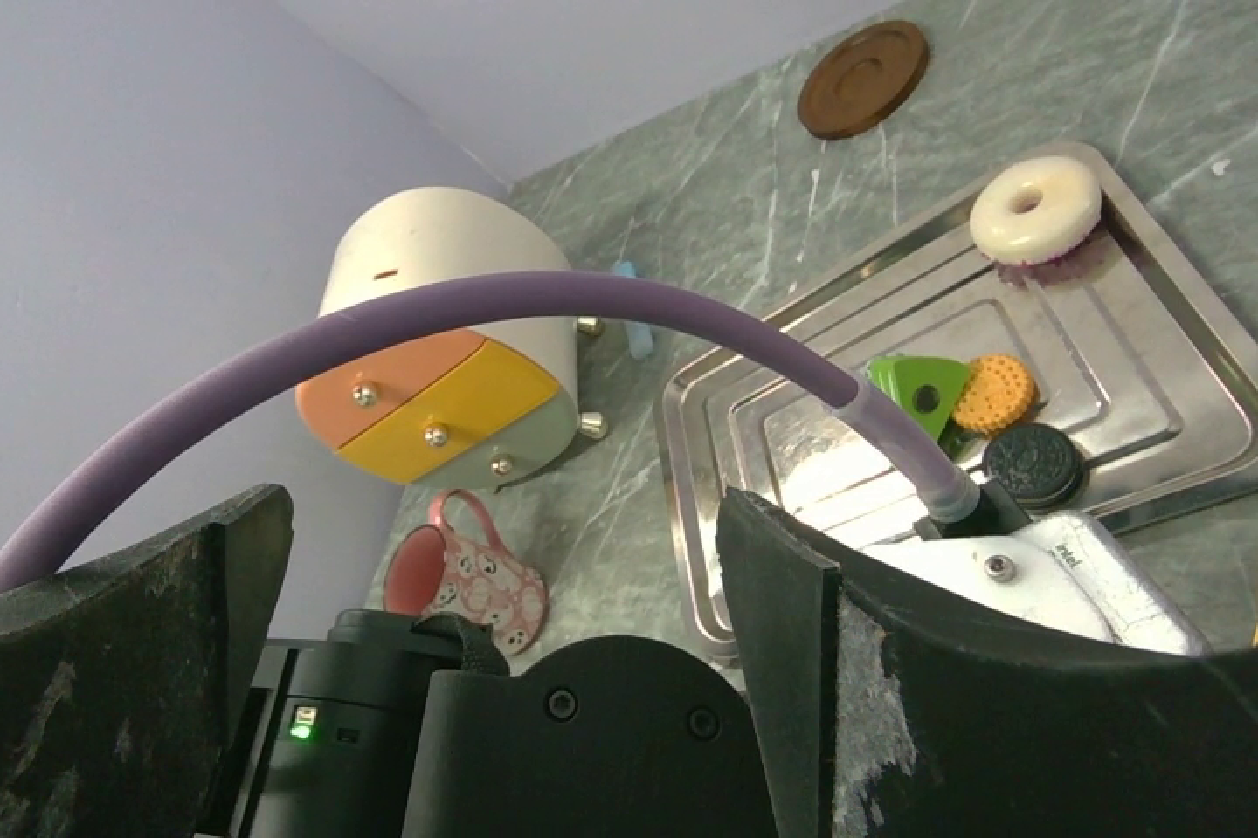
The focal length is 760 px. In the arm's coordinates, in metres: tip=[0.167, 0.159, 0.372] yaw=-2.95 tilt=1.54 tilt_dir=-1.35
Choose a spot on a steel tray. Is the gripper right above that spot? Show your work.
Steel tray: pixel (1131, 341)
Going straight down, the gripper lands at: (1088, 790)
Error right in the picture ≈ 0.107 m
Error up in the picture ≈ 0.209 m
Picture right, in the arm's axes = (cos(yaw), sin(yaw)) = (cos(-2.95), sin(-2.95)) = (-0.982, -0.190)
Picture up, in the arm's axes = (-sin(yaw), cos(yaw)) = (0.190, -0.982)
Move = error right × picture right + error up × picture up = 0.107 × (-0.982, -0.190) + 0.209 × (0.190, -0.982) = (-0.065, -0.226) m
Target = tip + move = (0.167, 0.159) + (-0.065, -0.226) = (0.102, -0.067) m
Length of the move = √((-0.065)² + (-0.226)²) = 0.235 m
Lined up (within 0.02 m)? 0.235 ≥ 0.02, so no
